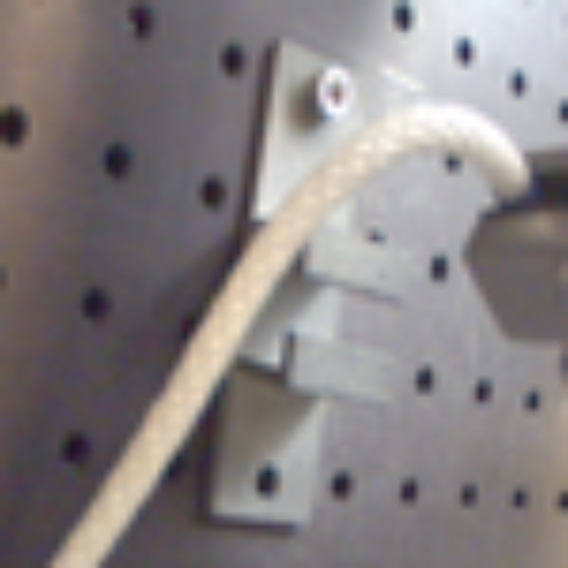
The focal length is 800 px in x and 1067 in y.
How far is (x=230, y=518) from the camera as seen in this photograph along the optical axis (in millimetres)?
187

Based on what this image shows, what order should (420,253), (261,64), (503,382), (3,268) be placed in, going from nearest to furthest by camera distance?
(3,268), (261,64), (420,253), (503,382)

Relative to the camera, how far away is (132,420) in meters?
0.18

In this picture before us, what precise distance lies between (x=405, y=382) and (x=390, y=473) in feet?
0.06

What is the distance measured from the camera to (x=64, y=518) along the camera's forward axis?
0.17 metres

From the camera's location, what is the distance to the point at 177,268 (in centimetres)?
18.0

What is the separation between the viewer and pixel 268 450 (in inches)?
7.53

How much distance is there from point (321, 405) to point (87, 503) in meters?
0.06

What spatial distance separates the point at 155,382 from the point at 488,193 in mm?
111

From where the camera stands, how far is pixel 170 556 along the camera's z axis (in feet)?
0.60

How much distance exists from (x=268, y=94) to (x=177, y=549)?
84mm

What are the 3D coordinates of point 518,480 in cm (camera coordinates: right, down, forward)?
(7.5, 4.8, 24.6)

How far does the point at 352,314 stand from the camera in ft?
0.68

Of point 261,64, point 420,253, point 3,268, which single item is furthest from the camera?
point 420,253

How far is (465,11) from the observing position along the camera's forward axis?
224 millimetres

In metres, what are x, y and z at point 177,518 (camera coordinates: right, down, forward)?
(-0.025, 0.041, 0.183)

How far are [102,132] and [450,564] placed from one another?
14.0 cm

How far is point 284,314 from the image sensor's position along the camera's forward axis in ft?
0.63

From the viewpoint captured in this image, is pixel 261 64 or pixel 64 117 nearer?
pixel 64 117

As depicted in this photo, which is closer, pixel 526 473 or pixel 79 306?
pixel 79 306

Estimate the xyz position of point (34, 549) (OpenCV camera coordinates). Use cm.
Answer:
(-5.5, 4.3, 16.5)

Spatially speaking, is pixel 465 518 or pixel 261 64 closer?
pixel 261 64

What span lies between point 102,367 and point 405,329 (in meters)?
0.09
